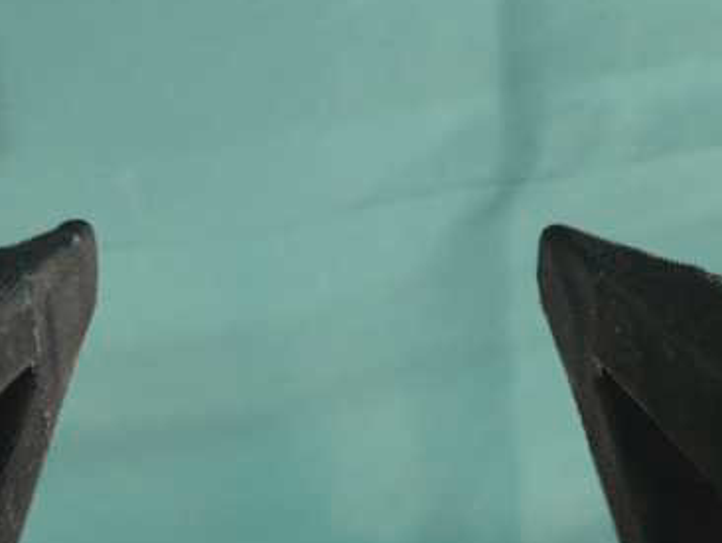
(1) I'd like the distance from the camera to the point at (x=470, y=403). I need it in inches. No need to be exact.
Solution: 20 inches
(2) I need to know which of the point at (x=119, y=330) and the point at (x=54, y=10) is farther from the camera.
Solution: the point at (x=119, y=330)
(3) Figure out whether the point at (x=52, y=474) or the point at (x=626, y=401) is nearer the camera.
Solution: the point at (x=626, y=401)
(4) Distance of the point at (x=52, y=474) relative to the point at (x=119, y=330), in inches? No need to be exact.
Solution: 3 inches
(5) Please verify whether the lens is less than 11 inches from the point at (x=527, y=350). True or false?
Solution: false
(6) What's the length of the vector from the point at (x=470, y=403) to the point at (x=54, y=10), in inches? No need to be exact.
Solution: 9 inches
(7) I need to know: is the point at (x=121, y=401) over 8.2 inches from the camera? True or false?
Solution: true
